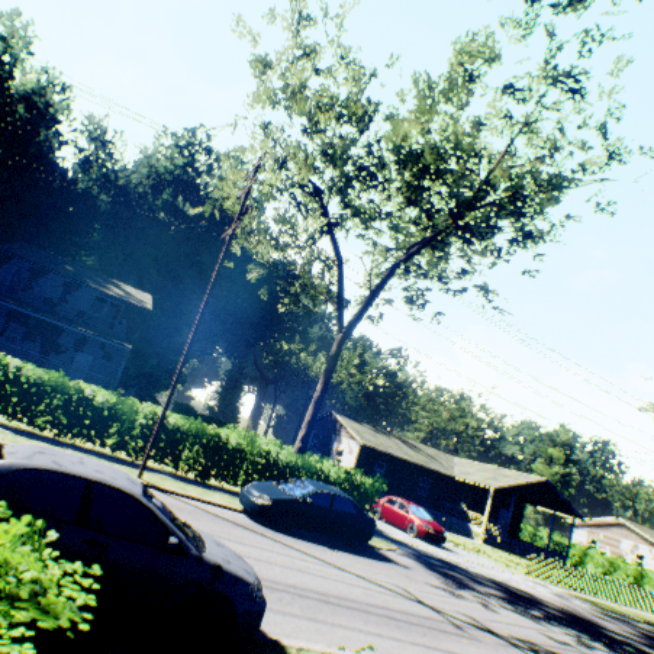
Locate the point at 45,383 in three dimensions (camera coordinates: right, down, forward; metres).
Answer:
(-10.22, 2.05, 15.66)

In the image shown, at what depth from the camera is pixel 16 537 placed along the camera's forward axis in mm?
2308

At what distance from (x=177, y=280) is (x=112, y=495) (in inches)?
2015

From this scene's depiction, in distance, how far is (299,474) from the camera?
788 inches

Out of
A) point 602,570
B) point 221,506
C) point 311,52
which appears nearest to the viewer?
point 221,506

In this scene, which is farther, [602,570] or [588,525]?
[588,525]

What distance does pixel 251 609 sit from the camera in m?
5.63

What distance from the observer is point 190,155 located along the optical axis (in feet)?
192

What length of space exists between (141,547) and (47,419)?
12.9 metres

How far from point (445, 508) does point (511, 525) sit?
889 centimetres

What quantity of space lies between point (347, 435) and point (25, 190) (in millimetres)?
36833

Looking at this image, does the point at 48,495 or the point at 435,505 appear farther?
the point at 435,505

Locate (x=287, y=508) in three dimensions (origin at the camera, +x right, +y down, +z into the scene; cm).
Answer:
(-132, 579, 1464)

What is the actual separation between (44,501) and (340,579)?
8.46 meters

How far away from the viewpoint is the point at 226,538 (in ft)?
36.3

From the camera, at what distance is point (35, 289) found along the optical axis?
3181cm

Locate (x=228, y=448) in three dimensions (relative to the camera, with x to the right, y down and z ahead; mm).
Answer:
(-4132, 5026, 18643)

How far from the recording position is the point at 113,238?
5858 cm

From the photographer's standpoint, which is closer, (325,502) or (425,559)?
(325,502)

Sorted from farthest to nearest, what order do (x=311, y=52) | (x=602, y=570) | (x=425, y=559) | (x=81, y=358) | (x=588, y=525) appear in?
(x=588, y=525), (x=602, y=570), (x=81, y=358), (x=425, y=559), (x=311, y=52)

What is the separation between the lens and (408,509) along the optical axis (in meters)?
26.7

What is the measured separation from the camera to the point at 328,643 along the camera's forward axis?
7.22 m

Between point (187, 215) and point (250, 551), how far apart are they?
51.0 metres
